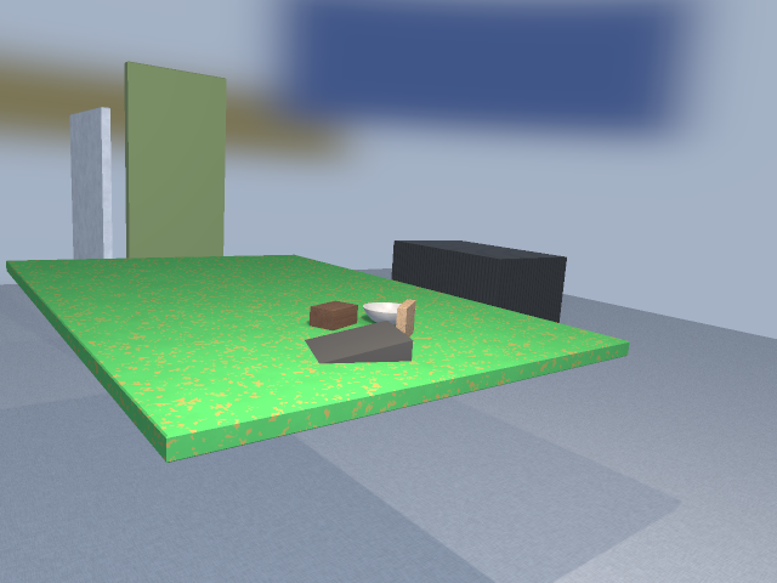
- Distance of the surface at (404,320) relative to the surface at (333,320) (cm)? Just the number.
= 14.0
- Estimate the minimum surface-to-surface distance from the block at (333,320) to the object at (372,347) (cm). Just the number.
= 6.0
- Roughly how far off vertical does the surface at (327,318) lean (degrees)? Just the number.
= 0
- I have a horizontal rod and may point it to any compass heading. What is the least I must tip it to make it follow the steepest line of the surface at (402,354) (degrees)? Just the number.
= 90
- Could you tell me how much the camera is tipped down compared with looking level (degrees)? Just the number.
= 10
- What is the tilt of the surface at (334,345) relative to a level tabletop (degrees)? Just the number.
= 13
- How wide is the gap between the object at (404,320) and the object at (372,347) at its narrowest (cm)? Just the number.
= 0.9
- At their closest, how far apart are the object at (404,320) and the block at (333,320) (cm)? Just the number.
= 10.1
